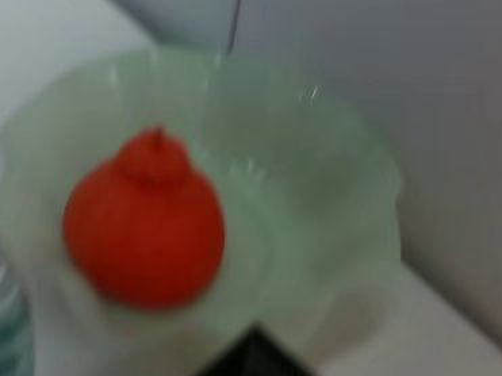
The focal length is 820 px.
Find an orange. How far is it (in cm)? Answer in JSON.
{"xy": [144, 218], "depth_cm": 40.3}
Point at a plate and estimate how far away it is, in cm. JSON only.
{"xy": [341, 173], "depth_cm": 47.8}
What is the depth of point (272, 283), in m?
0.45
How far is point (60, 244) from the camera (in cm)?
43.2
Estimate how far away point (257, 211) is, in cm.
49.1
